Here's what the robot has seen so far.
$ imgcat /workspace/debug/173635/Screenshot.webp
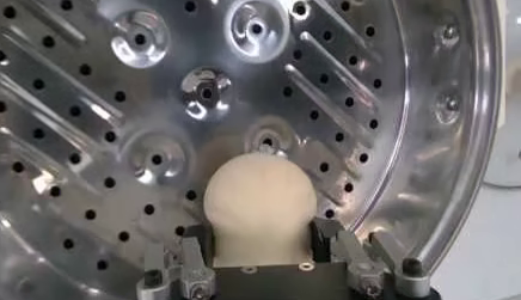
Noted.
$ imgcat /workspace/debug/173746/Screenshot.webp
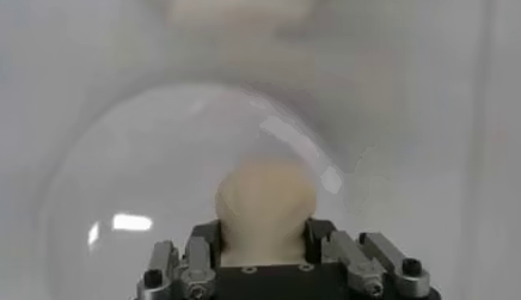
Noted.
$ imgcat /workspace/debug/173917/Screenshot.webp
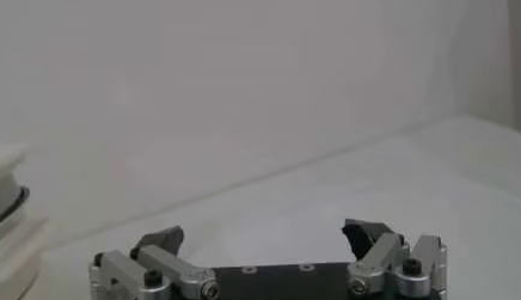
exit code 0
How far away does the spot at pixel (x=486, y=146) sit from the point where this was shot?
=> 48.5 cm
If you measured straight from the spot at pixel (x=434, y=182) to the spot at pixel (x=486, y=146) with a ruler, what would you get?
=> 10.4 cm
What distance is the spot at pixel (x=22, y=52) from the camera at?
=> 51.9 cm
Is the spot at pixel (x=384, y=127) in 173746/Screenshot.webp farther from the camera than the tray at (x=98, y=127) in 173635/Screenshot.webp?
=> yes
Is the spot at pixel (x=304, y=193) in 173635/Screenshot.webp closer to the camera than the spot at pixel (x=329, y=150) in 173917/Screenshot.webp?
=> yes
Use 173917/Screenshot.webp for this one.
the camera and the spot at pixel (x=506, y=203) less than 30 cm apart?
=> no
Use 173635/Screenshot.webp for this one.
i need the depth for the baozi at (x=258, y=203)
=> 22.7 cm
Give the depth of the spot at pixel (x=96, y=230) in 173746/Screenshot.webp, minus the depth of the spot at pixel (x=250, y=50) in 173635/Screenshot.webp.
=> 15.5 cm
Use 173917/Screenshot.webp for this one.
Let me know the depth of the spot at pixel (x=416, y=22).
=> 55.8 cm
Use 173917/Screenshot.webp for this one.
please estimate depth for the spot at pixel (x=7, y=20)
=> 50.7 cm
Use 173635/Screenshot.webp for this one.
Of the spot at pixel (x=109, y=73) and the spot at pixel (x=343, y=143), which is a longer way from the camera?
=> the spot at pixel (x=343, y=143)
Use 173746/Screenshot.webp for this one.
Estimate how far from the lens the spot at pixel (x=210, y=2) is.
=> 24.0 cm
